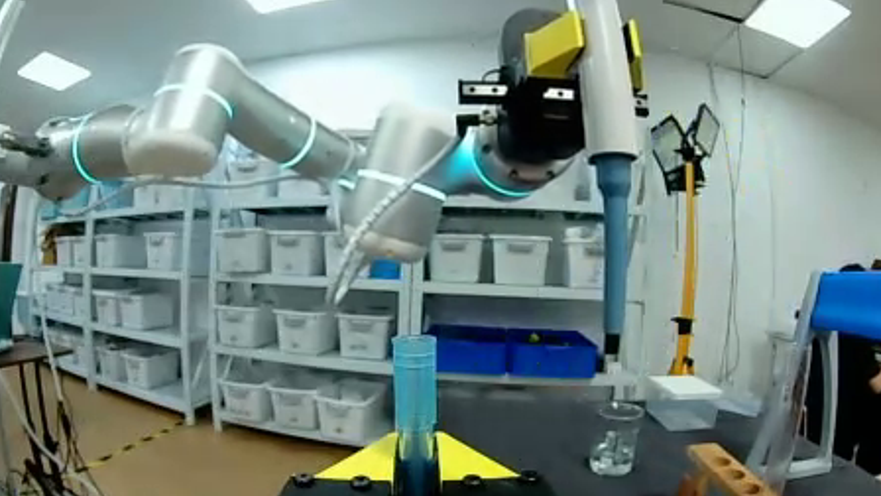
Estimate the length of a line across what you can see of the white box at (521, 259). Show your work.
True size: about 24.6 cm
Edges: (494, 259), (545, 259)
Apparent size = 545 - 494 = 51 px
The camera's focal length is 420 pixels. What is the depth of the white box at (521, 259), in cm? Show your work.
Distance from the camera = focal length * true size / apparent size = 420 * 24.6 / 51 = 202.6 cm
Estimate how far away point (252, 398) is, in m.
2.13
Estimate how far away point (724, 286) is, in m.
2.12
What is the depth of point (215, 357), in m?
2.21
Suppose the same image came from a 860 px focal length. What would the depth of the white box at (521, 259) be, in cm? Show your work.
Distance from the camera = focal length * true size / apparent size = 860 * 24.6 / 51 = 414.8 cm
